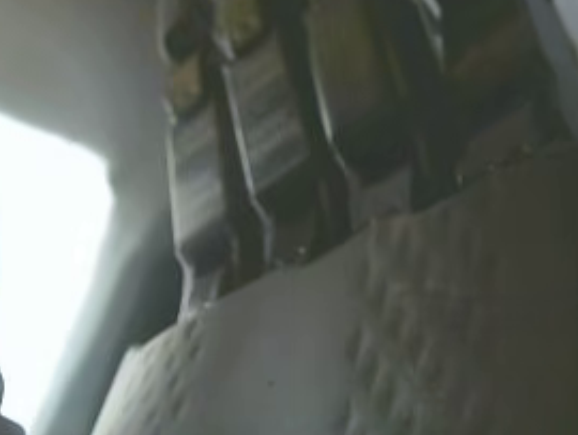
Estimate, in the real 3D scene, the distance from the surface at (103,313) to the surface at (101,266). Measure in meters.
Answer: 0.024 meters
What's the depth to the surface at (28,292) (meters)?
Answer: 0.356 meters
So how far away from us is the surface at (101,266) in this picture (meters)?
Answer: 0.362 meters
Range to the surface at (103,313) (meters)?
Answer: 0.362 meters
